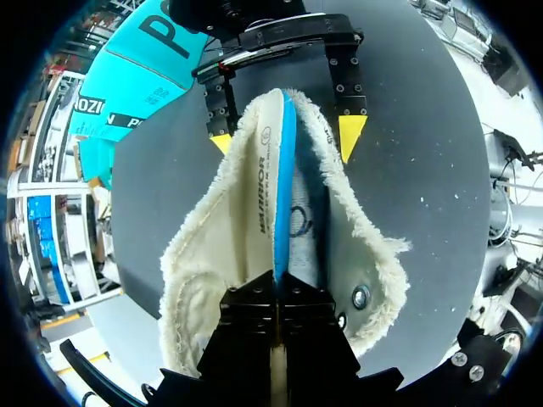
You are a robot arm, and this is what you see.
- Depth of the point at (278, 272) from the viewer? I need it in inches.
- 4.0 inches.
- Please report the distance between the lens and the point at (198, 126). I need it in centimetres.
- 18.8 centimetres.
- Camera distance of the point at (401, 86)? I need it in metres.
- 0.110 metres.
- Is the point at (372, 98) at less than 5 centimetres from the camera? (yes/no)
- No.
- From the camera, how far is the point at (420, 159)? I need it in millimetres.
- 112 millimetres.
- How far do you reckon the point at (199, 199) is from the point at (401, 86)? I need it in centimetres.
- 24.6 centimetres.
